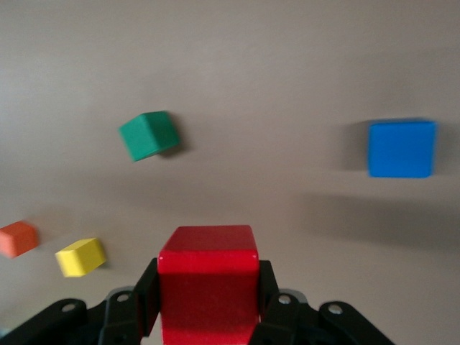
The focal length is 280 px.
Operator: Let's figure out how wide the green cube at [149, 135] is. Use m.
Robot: 0.070
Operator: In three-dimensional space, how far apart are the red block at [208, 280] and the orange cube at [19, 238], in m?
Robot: 0.605
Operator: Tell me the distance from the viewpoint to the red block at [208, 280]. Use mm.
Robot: 137
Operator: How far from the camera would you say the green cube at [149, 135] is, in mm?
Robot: 346
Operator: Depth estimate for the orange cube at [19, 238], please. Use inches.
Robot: 22.1
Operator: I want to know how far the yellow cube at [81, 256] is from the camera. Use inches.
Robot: 19.3
